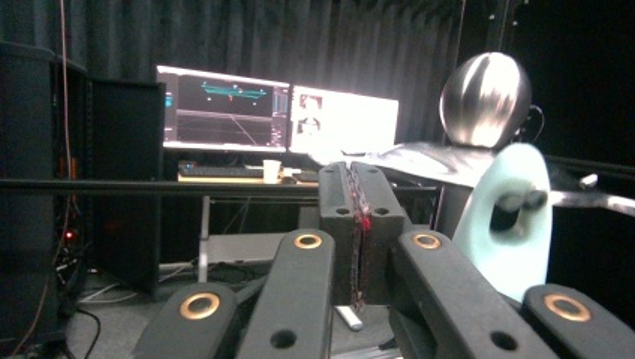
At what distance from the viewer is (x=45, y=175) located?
1107 mm

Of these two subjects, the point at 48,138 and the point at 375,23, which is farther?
the point at 375,23

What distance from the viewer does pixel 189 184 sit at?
3.274 ft

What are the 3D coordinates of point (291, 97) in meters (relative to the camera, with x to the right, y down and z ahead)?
(-0.127, -0.398, 1.581)

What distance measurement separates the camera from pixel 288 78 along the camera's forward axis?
1.94 meters

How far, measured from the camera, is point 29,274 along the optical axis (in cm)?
112.9

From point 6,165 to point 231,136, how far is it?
0.78m

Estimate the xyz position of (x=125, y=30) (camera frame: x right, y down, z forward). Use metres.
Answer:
(-0.939, -0.729, 1.575)

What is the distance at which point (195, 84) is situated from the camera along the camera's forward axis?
1.40 meters

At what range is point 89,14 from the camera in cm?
151.0

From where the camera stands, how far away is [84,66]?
151.6 cm

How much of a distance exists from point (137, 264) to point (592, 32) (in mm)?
2090

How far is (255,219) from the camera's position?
1940mm

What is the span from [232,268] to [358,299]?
213.5 cm

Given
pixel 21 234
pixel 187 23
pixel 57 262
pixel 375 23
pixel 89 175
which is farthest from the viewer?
pixel 375 23

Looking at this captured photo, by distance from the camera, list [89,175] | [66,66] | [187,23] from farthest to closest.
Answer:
[187,23], [89,175], [66,66]

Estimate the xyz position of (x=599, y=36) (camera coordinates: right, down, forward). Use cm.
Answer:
(93.9, -47.7, 107.6)

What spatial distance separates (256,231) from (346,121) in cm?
83.9

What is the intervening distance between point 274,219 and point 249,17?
3.814 feet

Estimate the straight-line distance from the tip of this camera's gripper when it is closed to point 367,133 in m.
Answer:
1.68

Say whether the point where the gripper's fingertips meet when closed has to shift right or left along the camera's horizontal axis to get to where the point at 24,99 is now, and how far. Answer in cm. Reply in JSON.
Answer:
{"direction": "left", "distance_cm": 96.3}

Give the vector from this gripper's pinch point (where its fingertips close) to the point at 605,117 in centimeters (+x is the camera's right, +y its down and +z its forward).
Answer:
(94.1, -20.8, 95.3)

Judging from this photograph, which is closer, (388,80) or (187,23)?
(187,23)

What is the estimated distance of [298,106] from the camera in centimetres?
159.3

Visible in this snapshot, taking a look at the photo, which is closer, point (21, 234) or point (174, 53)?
point (21, 234)

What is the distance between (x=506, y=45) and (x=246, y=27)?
1.30 meters

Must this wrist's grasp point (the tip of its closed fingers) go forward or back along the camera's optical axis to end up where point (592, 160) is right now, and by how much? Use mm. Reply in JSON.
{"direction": "forward", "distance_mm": 987}
